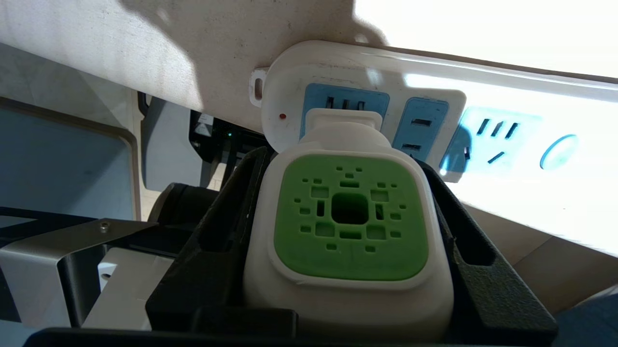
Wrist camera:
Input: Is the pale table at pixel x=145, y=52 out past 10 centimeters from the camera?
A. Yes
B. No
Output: A
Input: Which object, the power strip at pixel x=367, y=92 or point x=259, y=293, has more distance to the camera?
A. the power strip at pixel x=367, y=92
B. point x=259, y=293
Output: A
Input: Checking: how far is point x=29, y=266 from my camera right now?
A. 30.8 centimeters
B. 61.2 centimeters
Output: A
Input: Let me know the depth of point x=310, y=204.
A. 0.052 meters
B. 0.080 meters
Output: B
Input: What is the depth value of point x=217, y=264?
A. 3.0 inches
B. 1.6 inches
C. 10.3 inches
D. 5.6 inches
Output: A
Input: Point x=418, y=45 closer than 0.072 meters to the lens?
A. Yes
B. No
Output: B
